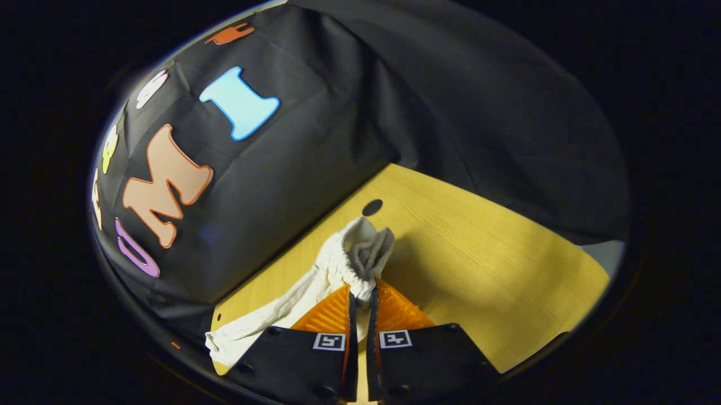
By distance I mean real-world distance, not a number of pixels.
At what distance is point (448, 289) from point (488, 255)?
0.226ft

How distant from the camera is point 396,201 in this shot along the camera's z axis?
0.385 meters

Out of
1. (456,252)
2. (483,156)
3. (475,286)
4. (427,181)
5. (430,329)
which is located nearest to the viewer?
(430,329)

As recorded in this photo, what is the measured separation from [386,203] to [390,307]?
32.0 centimetres

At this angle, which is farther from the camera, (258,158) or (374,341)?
(258,158)

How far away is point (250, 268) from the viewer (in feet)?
1.726

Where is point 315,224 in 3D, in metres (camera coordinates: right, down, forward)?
(-0.141, 0.063, 0.543)

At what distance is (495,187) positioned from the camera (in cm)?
62.4

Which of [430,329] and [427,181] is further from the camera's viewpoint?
[427,181]

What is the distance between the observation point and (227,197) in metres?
0.420

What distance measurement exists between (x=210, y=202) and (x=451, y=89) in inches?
33.93

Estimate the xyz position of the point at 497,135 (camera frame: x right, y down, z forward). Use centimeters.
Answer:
(45.8, -27.1, 43.2)

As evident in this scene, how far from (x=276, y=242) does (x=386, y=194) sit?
1.251 ft

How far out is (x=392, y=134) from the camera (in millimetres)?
520

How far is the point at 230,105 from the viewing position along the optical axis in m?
0.314

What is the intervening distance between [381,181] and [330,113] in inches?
10.36

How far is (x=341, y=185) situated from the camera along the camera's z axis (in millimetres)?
526

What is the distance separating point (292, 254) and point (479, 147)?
30.50 inches

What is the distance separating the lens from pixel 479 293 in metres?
0.146

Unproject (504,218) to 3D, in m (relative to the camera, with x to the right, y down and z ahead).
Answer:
(0.200, 0.018, 0.194)

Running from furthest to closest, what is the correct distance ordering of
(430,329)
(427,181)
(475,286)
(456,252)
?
1. (427,181)
2. (456,252)
3. (475,286)
4. (430,329)

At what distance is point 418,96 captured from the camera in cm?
49.5

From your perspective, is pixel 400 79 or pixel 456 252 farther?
pixel 400 79
